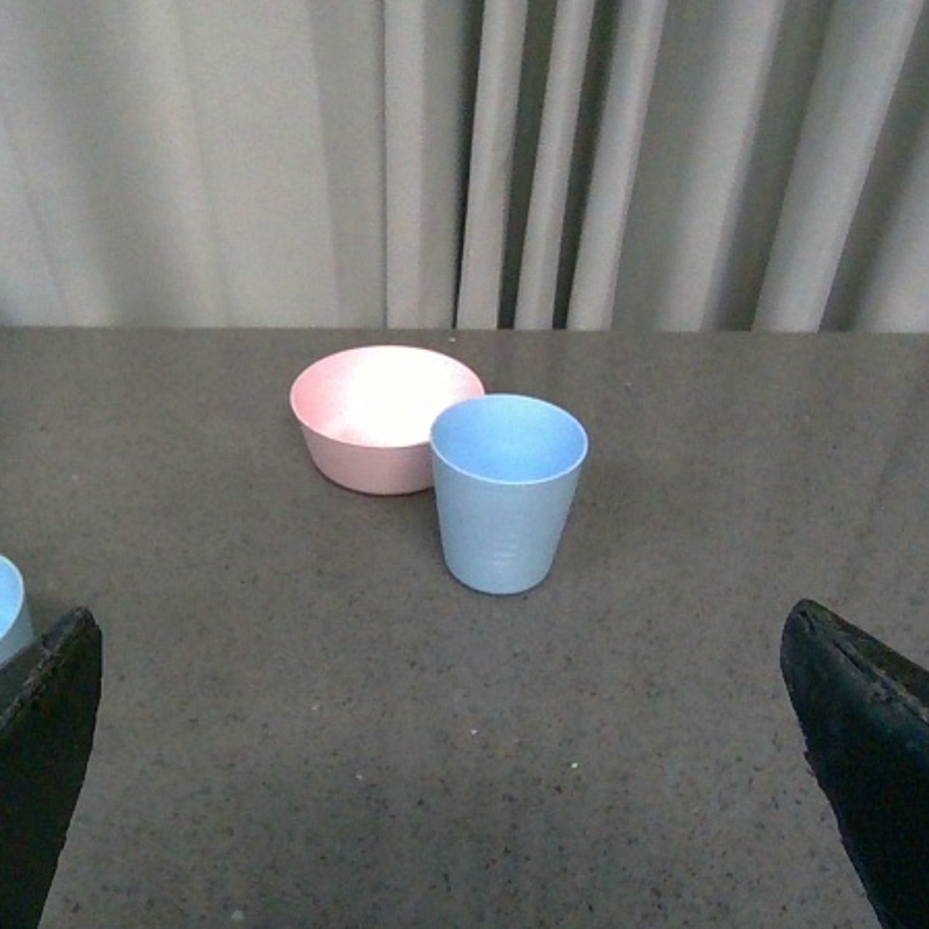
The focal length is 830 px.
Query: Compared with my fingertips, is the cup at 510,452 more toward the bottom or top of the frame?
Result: top
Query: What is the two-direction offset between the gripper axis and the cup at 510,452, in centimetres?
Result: 6.5 cm right / 15.6 cm down
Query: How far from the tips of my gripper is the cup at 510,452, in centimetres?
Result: 34.9 cm
